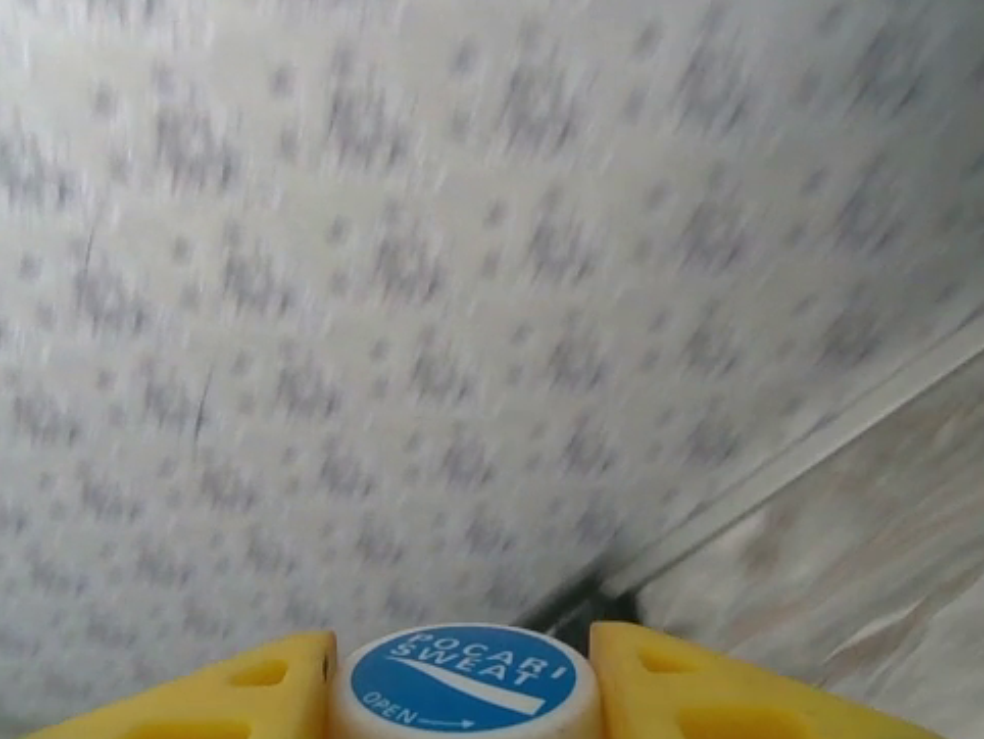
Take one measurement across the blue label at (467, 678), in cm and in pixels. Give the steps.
Physical size ≈ 2.3 cm
Opposite edges: (352, 678), (574, 678)
Apparent size = 574 - 352 = 222 px
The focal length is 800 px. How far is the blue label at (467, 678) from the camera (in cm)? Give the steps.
Distance = focal length · physical size / apparent size = 800 · 2.3 / 222 = 8.3 cm
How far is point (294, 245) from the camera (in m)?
0.44
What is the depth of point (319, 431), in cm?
53.8
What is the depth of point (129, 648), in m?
0.71
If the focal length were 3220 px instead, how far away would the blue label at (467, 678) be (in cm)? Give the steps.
Distance = focal length · physical size / apparent size = 3220 · 2.3 / 222 = 33.4 cm
